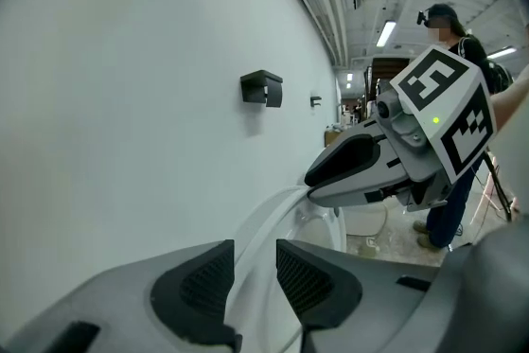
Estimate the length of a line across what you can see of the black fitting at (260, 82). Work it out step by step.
Real size ≈ 12.2 cm
Edges: (260, 104), (261, 70)
Apparent size = √((261 - 260)² + (104 - 70)²) = 34 px
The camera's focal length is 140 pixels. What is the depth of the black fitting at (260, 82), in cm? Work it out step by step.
Depth = focal length × real size / apparent size = 140 × 12.2 / 34 = 50.2 cm
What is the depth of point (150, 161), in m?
0.294
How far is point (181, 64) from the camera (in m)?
0.312
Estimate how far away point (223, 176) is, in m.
0.492
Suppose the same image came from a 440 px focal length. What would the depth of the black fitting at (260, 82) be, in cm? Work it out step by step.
Depth = focal length × real size / apparent size = 440 × 12.2 / 34 = 157.9 cm
